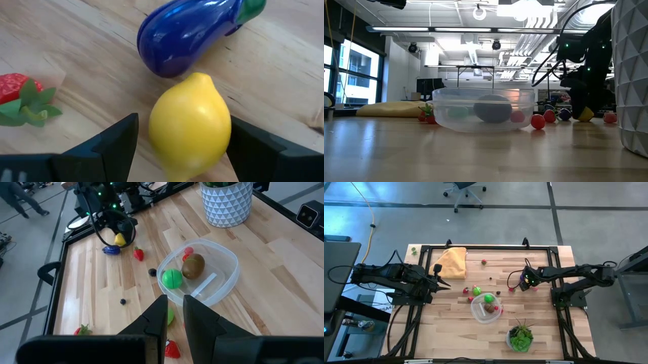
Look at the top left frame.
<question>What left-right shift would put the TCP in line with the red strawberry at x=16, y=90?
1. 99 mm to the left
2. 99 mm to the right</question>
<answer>1</answer>
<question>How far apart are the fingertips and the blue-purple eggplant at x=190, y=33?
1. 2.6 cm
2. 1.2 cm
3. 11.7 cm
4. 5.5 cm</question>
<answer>4</answer>
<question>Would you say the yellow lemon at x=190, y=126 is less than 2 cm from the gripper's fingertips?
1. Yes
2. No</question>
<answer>2</answer>
